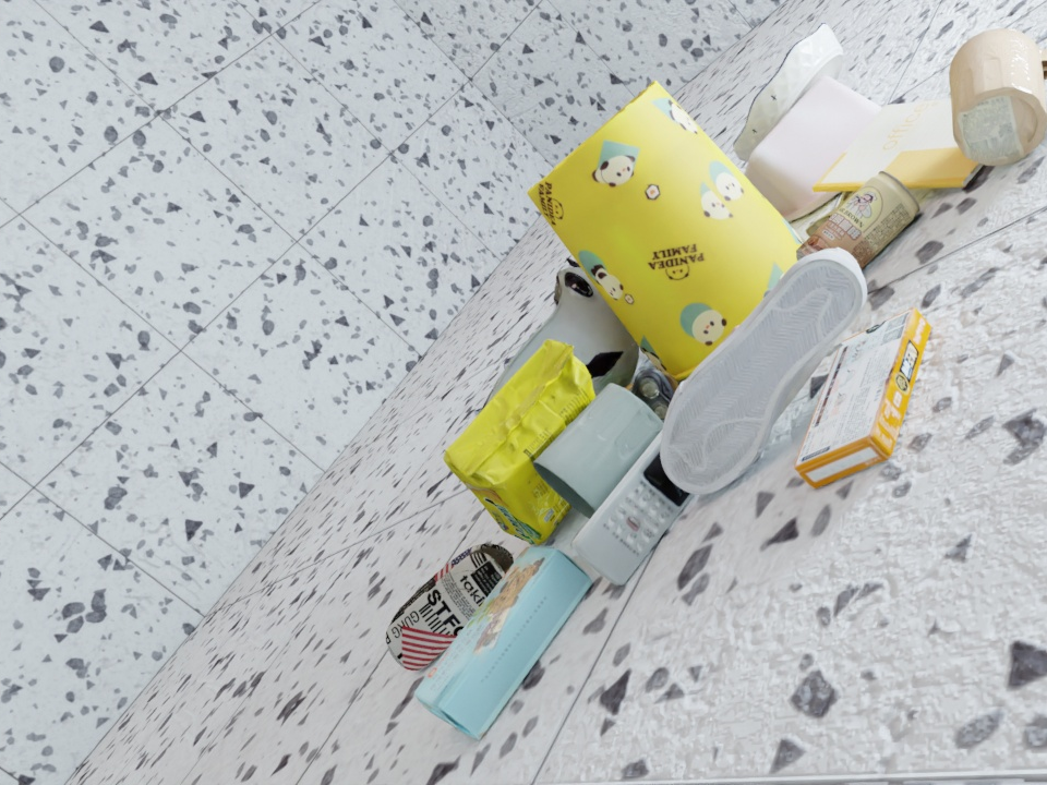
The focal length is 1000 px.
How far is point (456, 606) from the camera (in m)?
1.042
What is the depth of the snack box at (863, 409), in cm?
75.7
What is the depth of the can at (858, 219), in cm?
97.4
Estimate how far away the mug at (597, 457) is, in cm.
91.3
